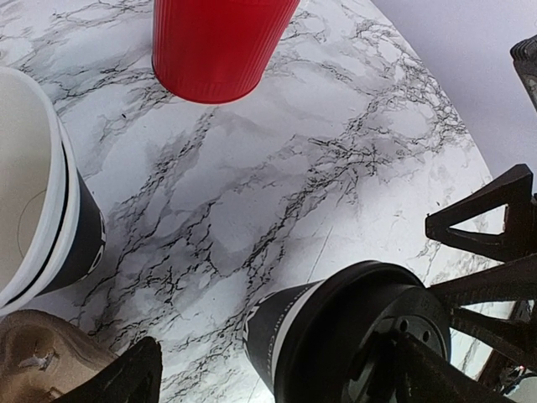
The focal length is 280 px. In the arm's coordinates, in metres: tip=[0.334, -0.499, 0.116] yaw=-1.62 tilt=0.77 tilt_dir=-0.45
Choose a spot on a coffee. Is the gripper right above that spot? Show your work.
Coffee: pixel (289, 332)
Where the gripper would land: (276, 354)
Error right in the picture ~ 0.004 m
Error up in the picture ~ 0.009 m
Picture right, in the arm's axes = (cos(yaw), sin(yaw)) = (cos(-1.62), sin(-1.62)) = (-0.049, -0.999)
Picture up, in the arm's axes = (-sin(yaw), cos(yaw)) = (0.999, -0.049)
Move = error right * picture right + error up * picture up = 0.004 * (-0.049, -0.999) + 0.009 * (0.999, -0.049) = (0.009, -0.004) m
Goal = tip + move = (0.334, -0.499) + (0.009, -0.004) = (0.343, -0.503) m
Distance to move = sqrt(0.009**2 + (-0.004)**2) = 0.010 m
Lined up (within 0.02 m)? 0.010 < 0.02, so yes
